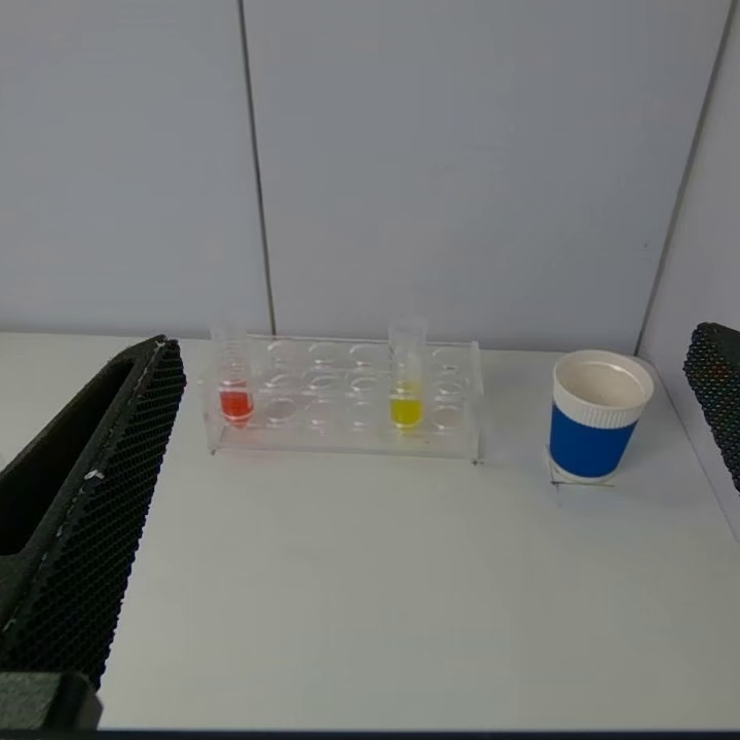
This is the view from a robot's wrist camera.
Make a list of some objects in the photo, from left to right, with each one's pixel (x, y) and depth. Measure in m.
1. test tube: [228, 336], 0.649 m
2. test tube: [407, 335], 0.593 m
3. blue and white cup: [599, 397], 0.539 m

